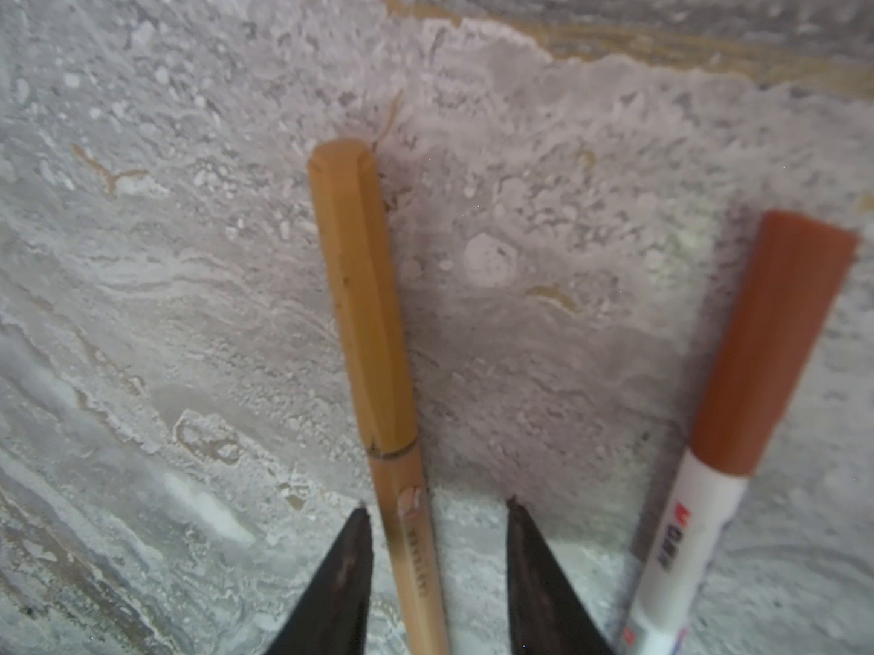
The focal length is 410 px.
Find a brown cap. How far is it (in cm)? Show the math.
Pixel: (804, 252)
Edge pixels: (729, 473), (814, 220)
Span in pixels = sqrt((814 - 729)^2 + (473 - 220)^2) = 267 px
Real span ≈ 4.1 cm
Distance = focal length * real span / span in pixels = 410 * 4.1 / 267 = 6.3 cm
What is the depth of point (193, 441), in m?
0.12
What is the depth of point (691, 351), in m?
0.08
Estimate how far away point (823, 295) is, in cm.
6.2
